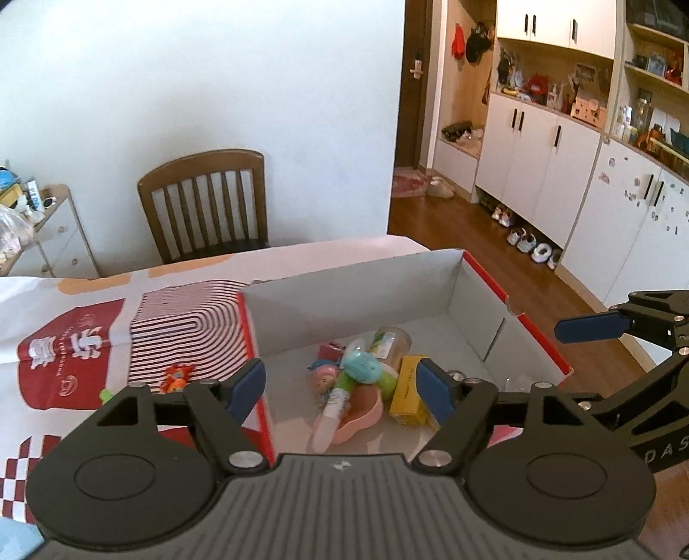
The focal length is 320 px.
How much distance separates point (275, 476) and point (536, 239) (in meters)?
2.358

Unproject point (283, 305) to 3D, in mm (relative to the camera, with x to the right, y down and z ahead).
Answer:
(-63, 19, 349)

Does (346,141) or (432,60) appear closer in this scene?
(346,141)

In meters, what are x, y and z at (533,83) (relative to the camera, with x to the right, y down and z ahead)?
(1.434, -1.520, 1.723)

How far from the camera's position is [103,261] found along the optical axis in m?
1.057

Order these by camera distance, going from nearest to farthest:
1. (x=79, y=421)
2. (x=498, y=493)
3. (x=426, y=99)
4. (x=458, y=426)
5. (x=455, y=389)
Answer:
1. (x=498, y=493)
2. (x=458, y=426)
3. (x=455, y=389)
4. (x=79, y=421)
5. (x=426, y=99)

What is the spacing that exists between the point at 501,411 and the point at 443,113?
3112 millimetres

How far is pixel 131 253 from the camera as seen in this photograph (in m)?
1.087

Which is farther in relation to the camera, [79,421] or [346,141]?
[346,141]

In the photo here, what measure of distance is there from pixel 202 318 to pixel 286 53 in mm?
919

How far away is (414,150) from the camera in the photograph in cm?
291.3

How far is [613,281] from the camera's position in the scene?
134.7 cm

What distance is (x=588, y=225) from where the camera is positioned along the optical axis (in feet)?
4.795

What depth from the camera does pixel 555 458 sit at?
0.049m

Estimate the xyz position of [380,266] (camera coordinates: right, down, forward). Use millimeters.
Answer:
(45, -23, 364)

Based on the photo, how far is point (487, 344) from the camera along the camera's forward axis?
1.209ft

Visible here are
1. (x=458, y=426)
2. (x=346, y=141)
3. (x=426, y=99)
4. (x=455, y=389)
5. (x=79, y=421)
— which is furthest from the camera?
(x=426, y=99)

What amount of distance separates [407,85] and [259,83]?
7.030 ft

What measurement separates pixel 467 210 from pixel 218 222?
2.001 metres

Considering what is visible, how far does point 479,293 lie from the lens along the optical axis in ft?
1.203

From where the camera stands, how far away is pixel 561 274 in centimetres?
172.9

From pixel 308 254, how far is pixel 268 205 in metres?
0.715
